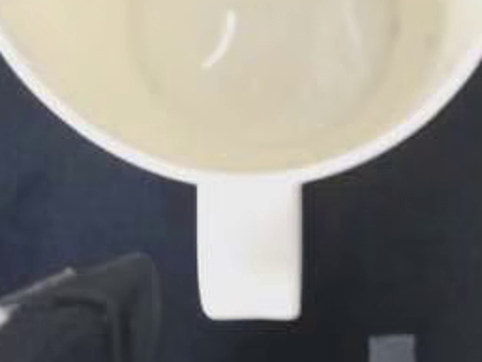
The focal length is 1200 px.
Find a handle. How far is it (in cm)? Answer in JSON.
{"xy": [248, 216], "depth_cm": 18.1}
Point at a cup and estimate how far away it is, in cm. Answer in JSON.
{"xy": [248, 6], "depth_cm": 24.8}
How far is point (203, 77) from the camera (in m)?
0.249
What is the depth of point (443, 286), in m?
0.253
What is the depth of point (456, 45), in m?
0.187
